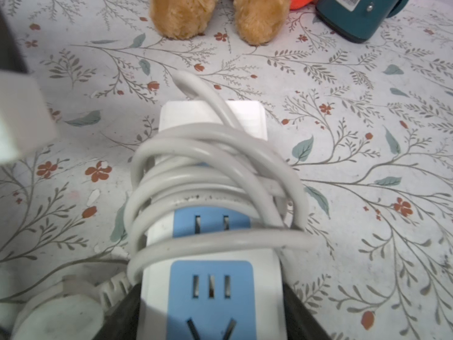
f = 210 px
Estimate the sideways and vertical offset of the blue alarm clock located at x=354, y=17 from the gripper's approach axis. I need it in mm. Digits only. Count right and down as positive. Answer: [178, -144]
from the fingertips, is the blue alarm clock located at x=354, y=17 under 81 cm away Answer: yes
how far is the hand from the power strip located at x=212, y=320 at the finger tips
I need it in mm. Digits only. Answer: 24
